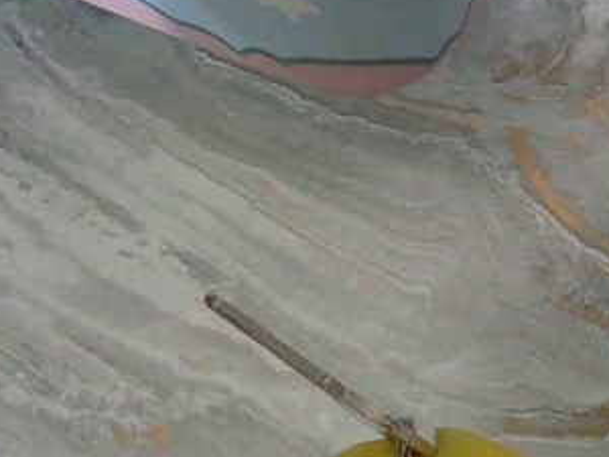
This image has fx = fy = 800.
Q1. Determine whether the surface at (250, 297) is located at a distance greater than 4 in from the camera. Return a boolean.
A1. True

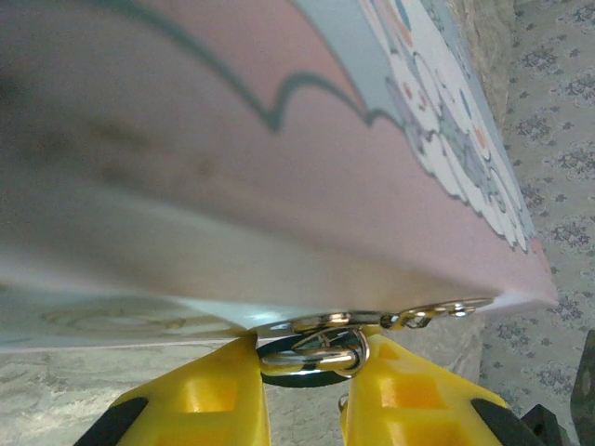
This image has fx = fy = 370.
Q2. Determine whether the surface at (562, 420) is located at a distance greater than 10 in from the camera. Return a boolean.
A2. True

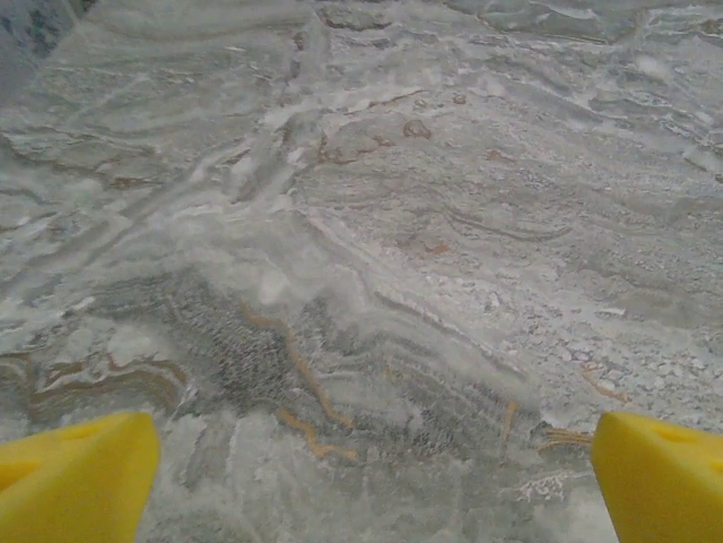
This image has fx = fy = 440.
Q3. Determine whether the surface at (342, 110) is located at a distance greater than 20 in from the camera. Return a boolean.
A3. False

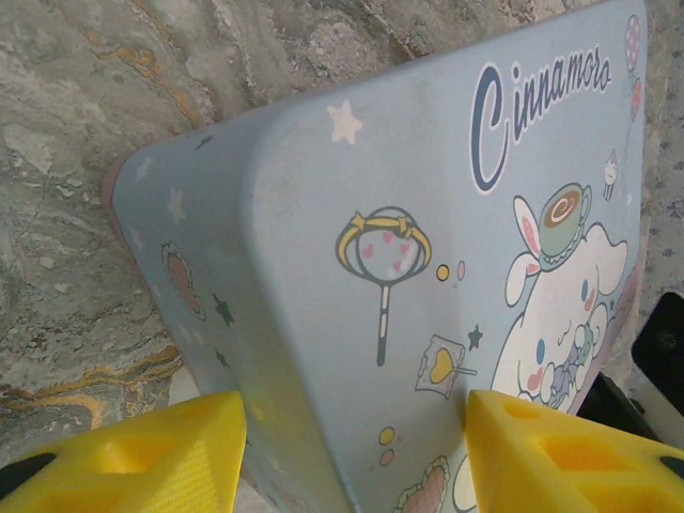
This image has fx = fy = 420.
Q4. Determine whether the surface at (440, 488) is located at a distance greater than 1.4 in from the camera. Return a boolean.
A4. True

